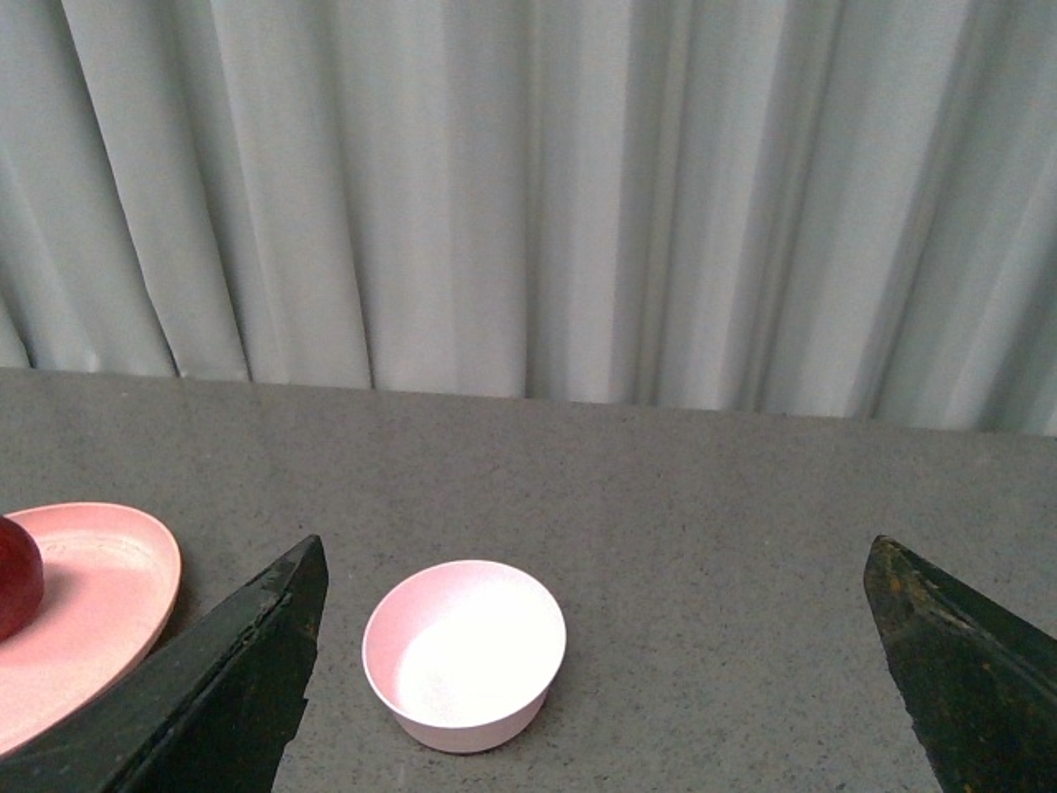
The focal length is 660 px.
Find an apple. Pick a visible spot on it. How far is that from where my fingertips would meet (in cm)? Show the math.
Where the fingertips would meet: pixel (581, 552), depth ~ 10.0 cm
Apple: pixel (15, 575), depth ~ 42.9 cm
Ahead = object depth - fingertip depth = 42.9 - 10.0 = 32.9 cm
Right of the fingertips ~ -34.6 cm
Down from the fingertips ~ 9.0 cm
Straight-line distance = sqrt(ahead**2 + right**2 + down**2) = sqrt(32.9**2 + (-34.6)**2 + 9.0**2) = 48.6 cm
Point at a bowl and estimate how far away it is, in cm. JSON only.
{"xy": [464, 653], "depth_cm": 43.9}
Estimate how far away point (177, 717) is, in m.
0.065
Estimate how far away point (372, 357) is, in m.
0.746
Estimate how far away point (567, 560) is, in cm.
51.2
